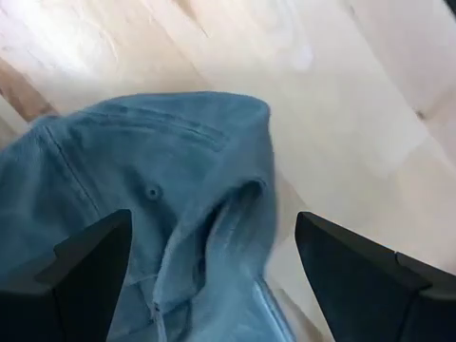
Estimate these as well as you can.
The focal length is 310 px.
Along the approach axis only, how far from the fingertips to the light denim hat near column 162, row 180, in cm?

6cm

With respect to the gripper, is the light denim hat near column 162, row 180 located on the left or on the right?

left

